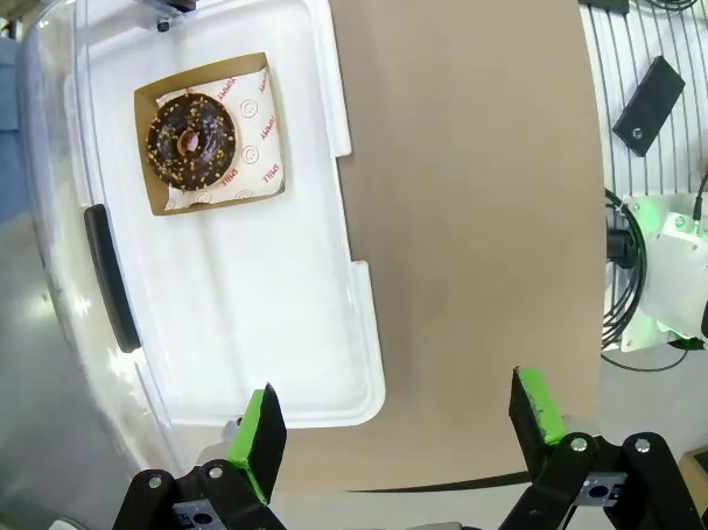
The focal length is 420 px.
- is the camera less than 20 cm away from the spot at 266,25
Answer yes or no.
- No.
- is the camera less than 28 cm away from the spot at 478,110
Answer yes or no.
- No.
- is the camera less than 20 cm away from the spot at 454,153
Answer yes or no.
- No.
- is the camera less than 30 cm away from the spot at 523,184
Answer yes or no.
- No.
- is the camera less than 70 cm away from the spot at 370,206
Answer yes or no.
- Yes.
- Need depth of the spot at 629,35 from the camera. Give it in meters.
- 0.447 m.
